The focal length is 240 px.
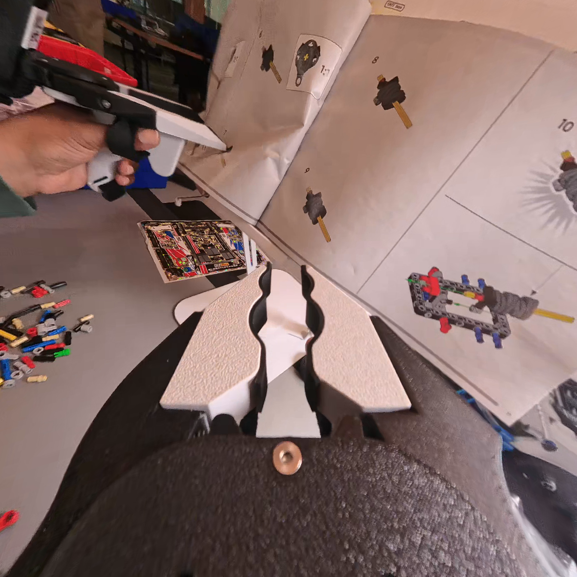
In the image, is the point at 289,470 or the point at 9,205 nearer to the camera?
the point at 289,470

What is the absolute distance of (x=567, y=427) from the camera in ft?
0.805

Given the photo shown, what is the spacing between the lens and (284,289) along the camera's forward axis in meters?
0.439

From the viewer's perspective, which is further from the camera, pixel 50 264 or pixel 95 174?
pixel 50 264

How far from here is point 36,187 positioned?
0.237 m

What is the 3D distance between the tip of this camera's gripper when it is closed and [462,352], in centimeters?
13.9

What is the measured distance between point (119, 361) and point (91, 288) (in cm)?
12.2

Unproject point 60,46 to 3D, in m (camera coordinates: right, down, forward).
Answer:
(-0.595, -0.632, 0.631)

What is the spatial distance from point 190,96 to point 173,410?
4005mm

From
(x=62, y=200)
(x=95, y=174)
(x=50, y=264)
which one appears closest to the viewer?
(x=95, y=174)

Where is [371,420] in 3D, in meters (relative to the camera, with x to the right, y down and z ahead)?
(0.021, 0.034, 0.062)

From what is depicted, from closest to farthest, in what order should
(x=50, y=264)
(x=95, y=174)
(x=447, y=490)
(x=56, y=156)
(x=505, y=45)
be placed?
(x=447, y=490)
(x=505, y=45)
(x=56, y=156)
(x=95, y=174)
(x=50, y=264)

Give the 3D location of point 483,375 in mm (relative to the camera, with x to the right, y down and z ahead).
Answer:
(135, 60, 167)

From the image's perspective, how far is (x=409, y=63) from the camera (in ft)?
0.567

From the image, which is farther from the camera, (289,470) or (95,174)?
(95,174)

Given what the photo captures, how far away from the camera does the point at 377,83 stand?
0.606 feet

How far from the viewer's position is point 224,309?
9.7cm

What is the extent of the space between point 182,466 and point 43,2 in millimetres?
340

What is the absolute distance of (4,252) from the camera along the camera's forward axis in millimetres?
316

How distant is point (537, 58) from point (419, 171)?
0.266ft

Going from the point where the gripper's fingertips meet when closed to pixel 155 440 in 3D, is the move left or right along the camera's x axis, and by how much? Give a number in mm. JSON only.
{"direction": "left", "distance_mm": 31}

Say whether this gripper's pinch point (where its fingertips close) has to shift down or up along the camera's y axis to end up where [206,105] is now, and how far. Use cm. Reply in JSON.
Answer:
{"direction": "up", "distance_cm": 18.5}

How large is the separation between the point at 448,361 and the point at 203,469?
187 mm

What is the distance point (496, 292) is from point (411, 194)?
3.44 inches

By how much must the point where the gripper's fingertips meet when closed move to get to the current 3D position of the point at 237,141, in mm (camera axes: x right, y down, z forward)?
(-50, -131, 87)

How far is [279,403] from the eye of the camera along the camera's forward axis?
29.2 centimetres

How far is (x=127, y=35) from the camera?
2.533 metres
